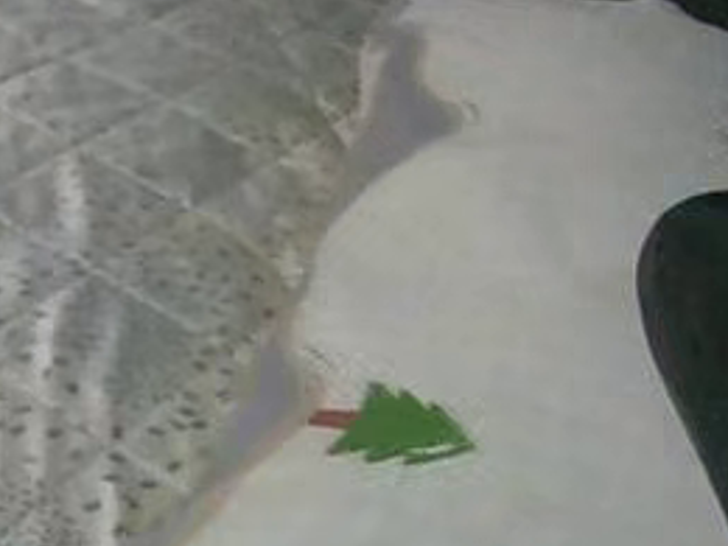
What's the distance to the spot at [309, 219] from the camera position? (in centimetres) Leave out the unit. 75.4
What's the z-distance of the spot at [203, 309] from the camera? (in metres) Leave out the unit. 0.659
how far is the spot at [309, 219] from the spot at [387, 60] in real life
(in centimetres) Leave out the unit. 11.9
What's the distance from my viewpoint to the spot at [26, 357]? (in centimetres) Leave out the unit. 59.8
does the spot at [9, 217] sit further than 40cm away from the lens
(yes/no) yes
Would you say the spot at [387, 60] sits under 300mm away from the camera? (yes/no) no
